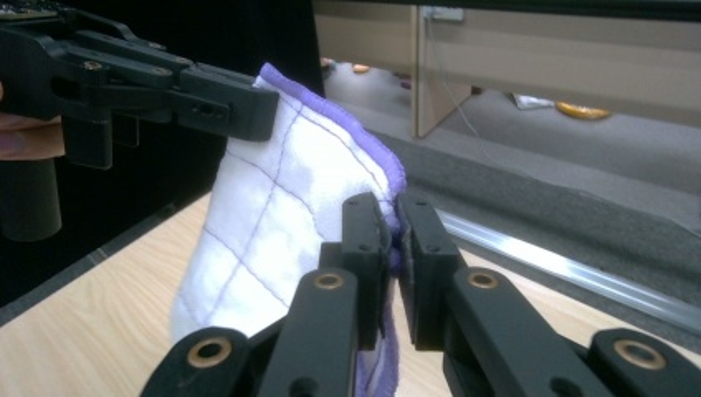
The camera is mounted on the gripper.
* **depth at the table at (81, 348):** 43 cm
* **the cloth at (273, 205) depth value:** 15 cm
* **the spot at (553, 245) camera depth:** 124 cm
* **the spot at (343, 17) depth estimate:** 176 cm
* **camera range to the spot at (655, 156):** 154 cm
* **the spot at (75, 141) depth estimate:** 14 cm
